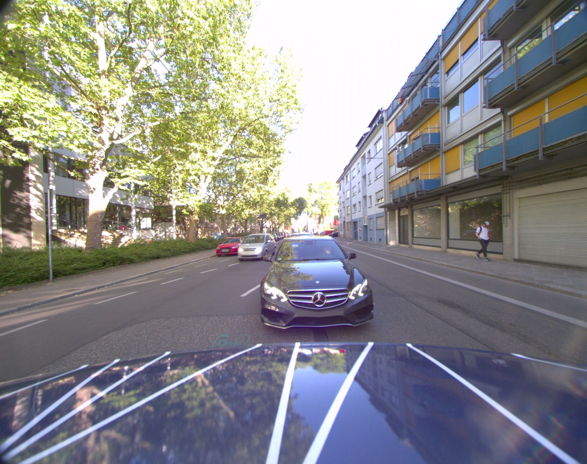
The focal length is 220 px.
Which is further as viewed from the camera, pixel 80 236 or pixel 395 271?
pixel 80 236

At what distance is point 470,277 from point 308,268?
692cm

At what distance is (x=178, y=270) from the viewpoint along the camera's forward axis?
37.9 feet

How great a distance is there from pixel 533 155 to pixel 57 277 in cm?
1659

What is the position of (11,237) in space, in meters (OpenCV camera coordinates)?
(-16.32, 0.31, 12.90)

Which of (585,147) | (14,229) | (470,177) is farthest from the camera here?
(14,229)

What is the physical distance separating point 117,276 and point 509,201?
1666 cm

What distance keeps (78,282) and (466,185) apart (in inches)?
661

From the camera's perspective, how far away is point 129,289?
295 inches

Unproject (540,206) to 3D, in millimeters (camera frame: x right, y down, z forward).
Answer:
(9012, -909, 7695)

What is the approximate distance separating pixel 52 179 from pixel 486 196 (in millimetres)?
27071

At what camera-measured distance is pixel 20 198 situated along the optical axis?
13.4 meters

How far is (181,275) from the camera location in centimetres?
978

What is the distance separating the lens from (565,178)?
22.4 ft

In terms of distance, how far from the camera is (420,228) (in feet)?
54.3

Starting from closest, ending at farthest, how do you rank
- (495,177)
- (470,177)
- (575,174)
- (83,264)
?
(575,174), (495,177), (83,264), (470,177)

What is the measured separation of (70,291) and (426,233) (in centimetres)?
1996

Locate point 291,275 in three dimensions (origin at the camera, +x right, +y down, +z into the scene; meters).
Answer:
(-0.02, 0.78, 3.87)

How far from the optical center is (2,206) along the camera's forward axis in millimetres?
12613

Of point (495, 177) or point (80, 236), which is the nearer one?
point (495, 177)

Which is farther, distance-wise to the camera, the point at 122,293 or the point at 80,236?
the point at 80,236

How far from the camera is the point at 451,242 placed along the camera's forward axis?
40.5 ft

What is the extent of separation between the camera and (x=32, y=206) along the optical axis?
45.6 feet
